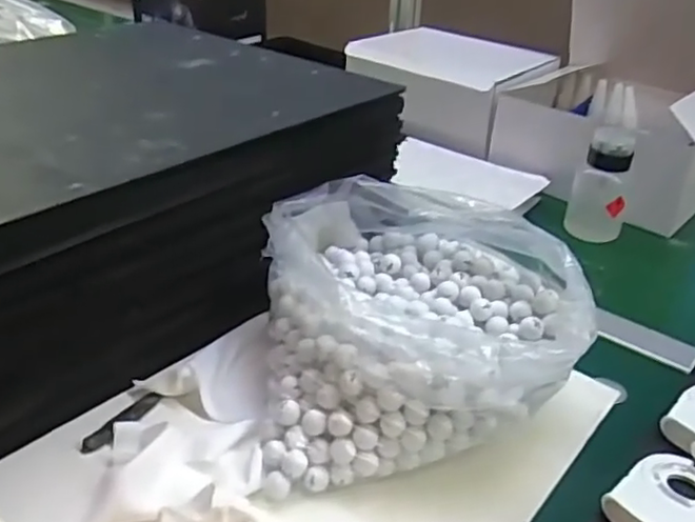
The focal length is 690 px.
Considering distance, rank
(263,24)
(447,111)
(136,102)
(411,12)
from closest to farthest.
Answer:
(136,102)
(447,111)
(411,12)
(263,24)

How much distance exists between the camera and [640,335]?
624 mm

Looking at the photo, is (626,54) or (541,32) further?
(541,32)

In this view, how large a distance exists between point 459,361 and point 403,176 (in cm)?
47.2

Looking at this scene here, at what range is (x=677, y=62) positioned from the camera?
2.940ft

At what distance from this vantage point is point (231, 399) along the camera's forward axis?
1.667ft

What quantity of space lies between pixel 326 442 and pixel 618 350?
0.308 meters

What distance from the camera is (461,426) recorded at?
44.0cm

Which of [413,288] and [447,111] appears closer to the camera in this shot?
[413,288]

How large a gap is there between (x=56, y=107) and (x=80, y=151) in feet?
0.338

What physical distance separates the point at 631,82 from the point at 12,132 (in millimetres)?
796

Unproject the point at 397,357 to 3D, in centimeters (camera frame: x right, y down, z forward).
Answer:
(3.2, 6.2, 44.0)

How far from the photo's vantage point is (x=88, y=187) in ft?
1.372

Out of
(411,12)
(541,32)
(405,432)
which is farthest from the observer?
(541,32)

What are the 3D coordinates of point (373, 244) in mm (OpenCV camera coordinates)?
(23, -14, 602)

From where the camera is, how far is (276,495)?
431 millimetres

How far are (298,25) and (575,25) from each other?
1.925 ft

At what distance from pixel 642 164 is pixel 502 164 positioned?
17.5 cm

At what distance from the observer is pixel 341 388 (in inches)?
17.23

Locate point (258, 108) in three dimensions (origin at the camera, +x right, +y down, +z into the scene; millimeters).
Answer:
(-75, -128, 578)

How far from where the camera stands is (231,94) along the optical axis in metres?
0.608

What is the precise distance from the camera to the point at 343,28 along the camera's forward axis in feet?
4.327

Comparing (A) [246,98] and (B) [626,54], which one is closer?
(A) [246,98]
